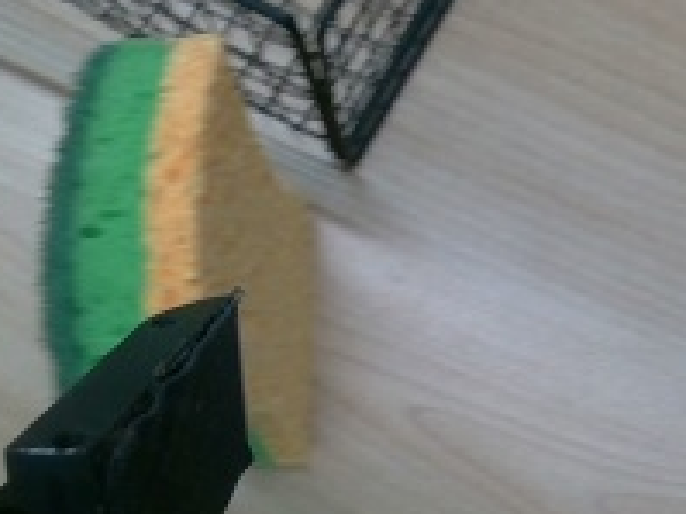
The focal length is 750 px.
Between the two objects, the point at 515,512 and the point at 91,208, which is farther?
the point at 515,512

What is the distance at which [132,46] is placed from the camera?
0.502 feet

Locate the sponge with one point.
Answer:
(184, 222)

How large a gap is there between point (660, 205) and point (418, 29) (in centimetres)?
9.7

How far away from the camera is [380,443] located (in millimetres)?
215

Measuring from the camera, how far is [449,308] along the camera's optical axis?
22.3 cm

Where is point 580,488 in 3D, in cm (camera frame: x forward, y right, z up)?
(20.3, 6.7, -6.6)

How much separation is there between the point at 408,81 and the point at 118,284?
5.62 inches

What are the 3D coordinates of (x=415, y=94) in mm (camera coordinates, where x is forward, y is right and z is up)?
(244, 24, 52)

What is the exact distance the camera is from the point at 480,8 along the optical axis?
25.0cm

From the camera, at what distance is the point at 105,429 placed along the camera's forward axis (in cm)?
7.0

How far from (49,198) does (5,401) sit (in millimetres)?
118

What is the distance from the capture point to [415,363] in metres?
0.220

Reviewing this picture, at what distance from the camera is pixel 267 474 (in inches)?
8.53

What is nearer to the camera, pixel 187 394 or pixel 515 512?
pixel 187 394

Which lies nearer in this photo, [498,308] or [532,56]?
[498,308]

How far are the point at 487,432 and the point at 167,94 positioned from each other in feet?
0.418

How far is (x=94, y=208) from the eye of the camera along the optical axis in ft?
0.444
